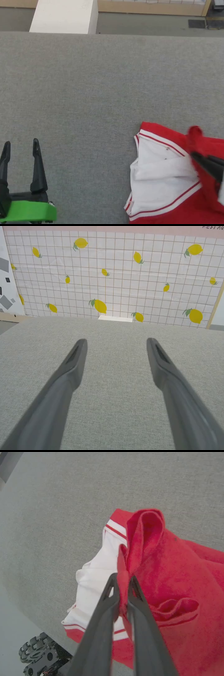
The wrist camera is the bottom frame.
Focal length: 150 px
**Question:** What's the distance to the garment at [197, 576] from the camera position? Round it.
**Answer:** 14 cm.

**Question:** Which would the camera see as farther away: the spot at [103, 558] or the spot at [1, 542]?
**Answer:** The spot at [1, 542].

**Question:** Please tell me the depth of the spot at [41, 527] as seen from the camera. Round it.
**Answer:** 32 cm.

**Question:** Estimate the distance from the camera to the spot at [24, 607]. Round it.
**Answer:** 31 cm.

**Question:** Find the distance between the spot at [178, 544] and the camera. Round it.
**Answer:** 14 cm.

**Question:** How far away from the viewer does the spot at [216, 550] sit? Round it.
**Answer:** 16 cm.

